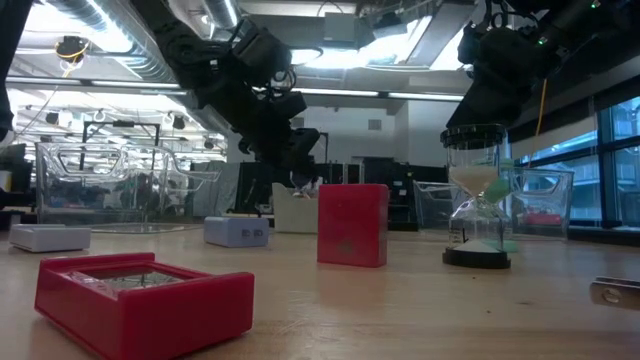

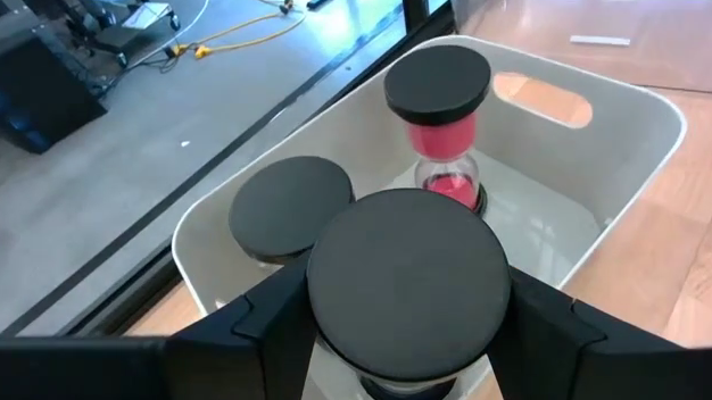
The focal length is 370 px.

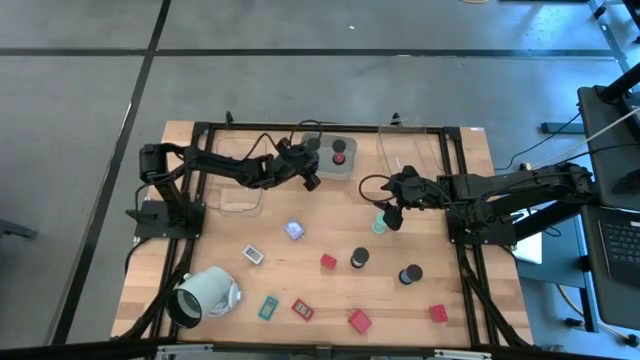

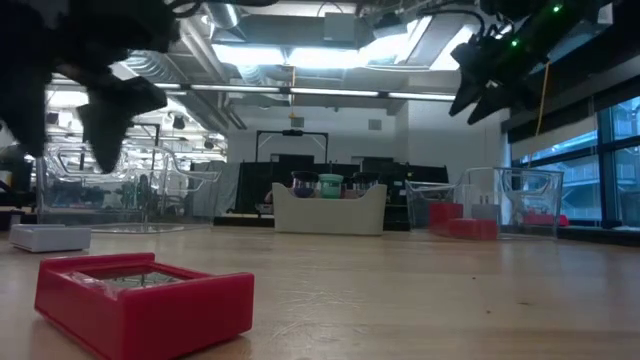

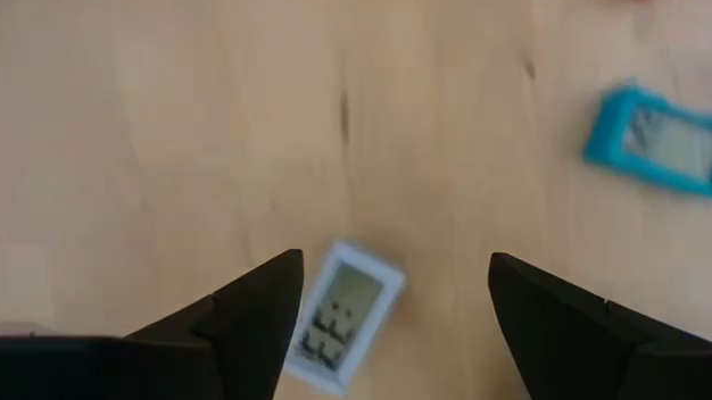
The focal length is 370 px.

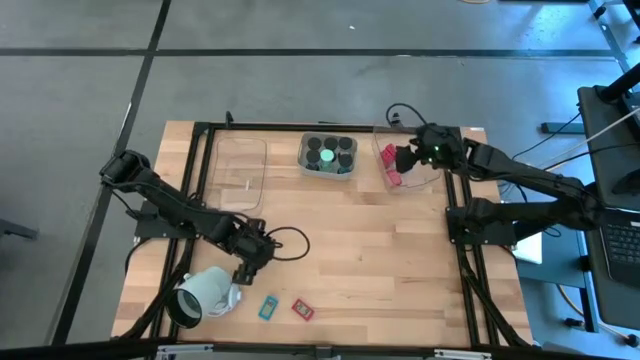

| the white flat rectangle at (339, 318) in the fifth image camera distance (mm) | 165 |
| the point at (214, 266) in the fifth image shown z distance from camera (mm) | 176 |
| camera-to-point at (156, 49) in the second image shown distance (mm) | 2695 |
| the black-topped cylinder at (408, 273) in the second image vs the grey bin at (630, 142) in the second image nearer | black-topped cylinder |
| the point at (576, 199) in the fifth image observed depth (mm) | 178 |
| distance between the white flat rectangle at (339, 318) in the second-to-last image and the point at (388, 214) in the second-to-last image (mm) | 53 |
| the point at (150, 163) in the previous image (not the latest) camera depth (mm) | 173 |
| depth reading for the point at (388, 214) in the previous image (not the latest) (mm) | 176 |
